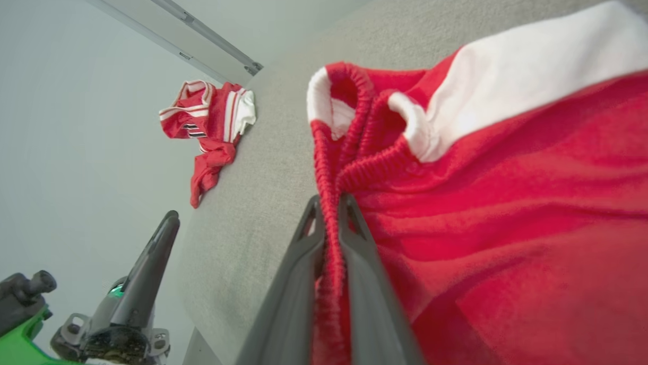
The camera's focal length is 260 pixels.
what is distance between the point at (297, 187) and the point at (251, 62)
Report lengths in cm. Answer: Estimated: 91.0cm.
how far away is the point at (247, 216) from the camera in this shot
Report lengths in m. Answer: The camera is 0.335m from the point at (247, 216).
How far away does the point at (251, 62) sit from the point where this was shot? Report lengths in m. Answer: The camera is 1.011m from the point at (251, 62).
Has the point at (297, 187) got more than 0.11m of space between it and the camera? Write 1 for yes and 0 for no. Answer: 1
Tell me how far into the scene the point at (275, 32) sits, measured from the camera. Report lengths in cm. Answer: 82.6cm.
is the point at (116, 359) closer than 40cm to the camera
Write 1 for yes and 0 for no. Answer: 1
